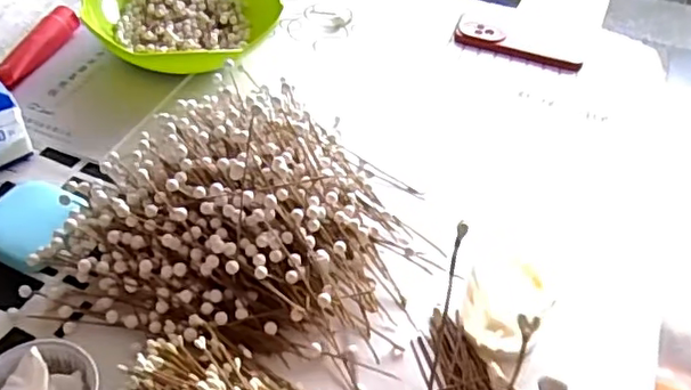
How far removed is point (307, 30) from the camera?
2.865 feet

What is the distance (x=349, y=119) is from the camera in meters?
0.732

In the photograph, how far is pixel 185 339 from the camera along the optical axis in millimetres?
492

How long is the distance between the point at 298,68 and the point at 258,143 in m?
0.252

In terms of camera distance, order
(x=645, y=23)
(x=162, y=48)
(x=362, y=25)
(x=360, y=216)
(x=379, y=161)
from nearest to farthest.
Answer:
(x=360, y=216) → (x=379, y=161) → (x=162, y=48) → (x=362, y=25) → (x=645, y=23)

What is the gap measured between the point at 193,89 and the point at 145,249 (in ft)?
0.879

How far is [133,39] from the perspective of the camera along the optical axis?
777mm

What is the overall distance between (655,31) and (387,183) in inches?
58.97

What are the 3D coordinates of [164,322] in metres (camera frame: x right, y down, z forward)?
(-0.139, 0.097, 0.514)

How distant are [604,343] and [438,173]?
22.0 centimetres

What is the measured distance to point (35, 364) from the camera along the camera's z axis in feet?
1.480

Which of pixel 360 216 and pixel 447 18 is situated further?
pixel 447 18

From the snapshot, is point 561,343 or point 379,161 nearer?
point 561,343

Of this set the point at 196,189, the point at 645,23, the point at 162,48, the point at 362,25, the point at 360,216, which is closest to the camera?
the point at 196,189

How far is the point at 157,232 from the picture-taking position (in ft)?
1.751

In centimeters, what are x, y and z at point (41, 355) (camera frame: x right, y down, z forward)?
(-21.1, 11.1, 46.0)

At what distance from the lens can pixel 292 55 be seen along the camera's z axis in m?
0.815

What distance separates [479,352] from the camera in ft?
1.778

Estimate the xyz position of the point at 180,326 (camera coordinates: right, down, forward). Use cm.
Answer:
(-12.5, 10.0, 50.9)

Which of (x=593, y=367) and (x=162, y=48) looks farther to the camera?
(x=162, y=48)

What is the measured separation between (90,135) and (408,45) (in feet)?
1.369

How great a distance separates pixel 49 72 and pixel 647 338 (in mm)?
665

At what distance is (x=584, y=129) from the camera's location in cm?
77.6
